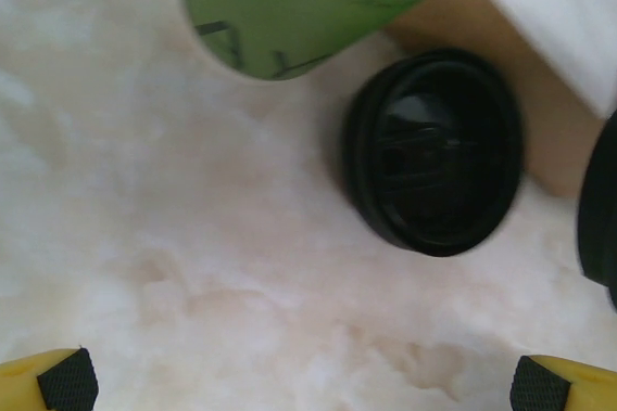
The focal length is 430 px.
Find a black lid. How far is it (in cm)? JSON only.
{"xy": [435, 150], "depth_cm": 19.9}
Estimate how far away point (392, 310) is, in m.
0.21
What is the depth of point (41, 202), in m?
0.15
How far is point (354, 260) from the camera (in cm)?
20.3
